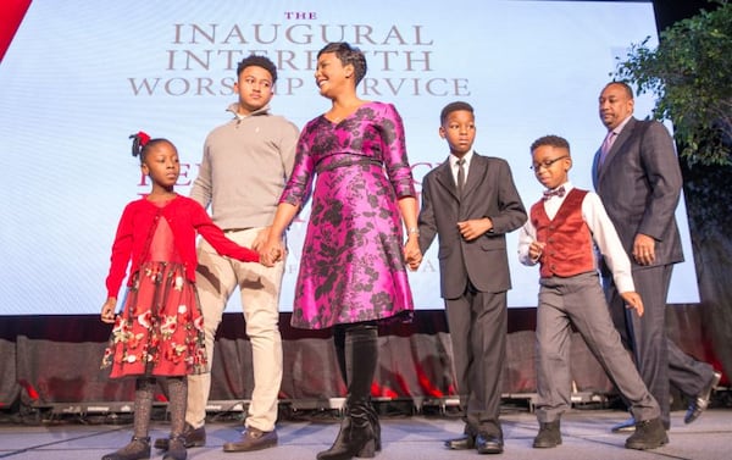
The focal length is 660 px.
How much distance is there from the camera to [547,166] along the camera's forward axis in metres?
2.36

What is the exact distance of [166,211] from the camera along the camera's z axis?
2141mm

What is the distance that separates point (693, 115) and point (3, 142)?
3.69 metres

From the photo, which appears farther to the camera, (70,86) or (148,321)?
(70,86)

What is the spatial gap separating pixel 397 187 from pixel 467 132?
0.48 meters

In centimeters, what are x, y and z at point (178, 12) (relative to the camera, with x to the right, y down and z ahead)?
(-112, -129, 392)

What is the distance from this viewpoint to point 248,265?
2.45 m

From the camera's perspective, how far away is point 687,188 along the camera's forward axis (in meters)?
4.20

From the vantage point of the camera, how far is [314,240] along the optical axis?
1.96 m

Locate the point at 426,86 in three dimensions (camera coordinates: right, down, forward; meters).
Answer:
(0.36, -0.86, 3.91)

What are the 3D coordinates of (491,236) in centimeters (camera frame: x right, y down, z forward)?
(43, 2, 226)

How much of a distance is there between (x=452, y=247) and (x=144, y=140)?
3.72 feet

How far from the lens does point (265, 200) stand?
2465 mm

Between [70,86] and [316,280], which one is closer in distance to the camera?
[316,280]

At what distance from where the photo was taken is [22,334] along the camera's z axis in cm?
367

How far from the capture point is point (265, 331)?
238 centimetres

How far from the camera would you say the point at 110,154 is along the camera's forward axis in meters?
3.62

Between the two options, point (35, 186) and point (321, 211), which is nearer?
point (321, 211)

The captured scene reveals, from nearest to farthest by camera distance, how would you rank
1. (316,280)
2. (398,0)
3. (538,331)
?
(316,280)
(538,331)
(398,0)

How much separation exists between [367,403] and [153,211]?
3.05 ft

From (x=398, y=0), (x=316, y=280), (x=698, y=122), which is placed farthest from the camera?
(x=398, y=0)

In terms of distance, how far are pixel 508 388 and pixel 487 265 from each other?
6.25ft

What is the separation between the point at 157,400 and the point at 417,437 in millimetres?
1742
